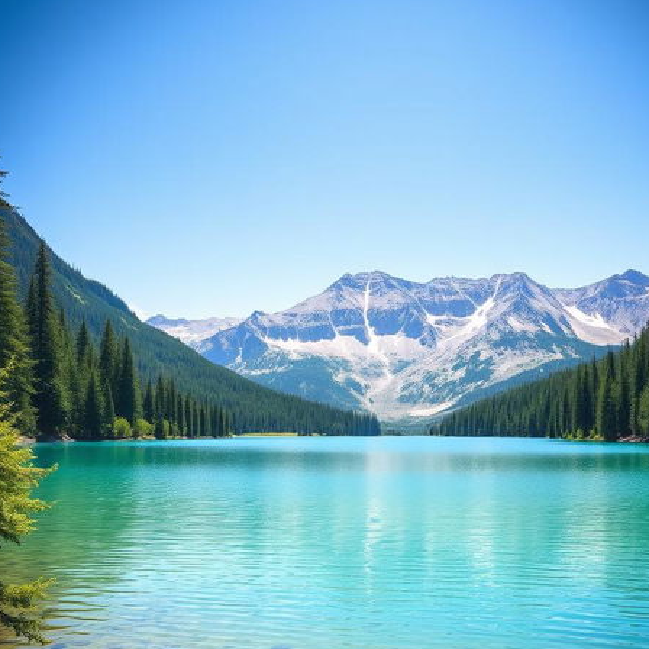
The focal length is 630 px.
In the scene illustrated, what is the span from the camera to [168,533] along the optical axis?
98.7 feet

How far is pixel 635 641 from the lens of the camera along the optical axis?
14.2 metres

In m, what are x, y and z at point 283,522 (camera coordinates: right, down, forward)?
(-2.26, 11.03, 34.57)

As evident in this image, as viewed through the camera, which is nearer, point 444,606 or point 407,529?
point 444,606

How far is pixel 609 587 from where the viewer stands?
1945 cm

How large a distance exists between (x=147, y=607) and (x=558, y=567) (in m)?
14.7

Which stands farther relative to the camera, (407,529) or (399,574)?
(407,529)

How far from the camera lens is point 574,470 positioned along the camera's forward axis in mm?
68697

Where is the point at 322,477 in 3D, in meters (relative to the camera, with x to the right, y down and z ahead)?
(-0.17, 16.66, 67.54)

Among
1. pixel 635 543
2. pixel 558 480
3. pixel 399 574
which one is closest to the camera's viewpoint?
pixel 399 574

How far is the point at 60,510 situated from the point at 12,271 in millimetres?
42331

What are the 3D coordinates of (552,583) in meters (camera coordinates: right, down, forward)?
(7.68, 8.71, 20.24)

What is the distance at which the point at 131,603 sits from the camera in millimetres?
17709

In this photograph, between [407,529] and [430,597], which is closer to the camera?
[430,597]

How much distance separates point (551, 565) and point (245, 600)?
11861 mm

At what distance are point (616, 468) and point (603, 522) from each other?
40.1 m

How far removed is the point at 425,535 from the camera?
99.5 feet

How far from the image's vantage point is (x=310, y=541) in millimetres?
28986

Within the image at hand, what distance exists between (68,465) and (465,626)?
6302 centimetres

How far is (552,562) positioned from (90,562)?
684 inches

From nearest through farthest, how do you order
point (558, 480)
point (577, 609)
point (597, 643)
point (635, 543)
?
1. point (597, 643)
2. point (577, 609)
3. point (635, 543)
4. point (558, 480)

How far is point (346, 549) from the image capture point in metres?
26.8

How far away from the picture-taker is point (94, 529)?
30918mm
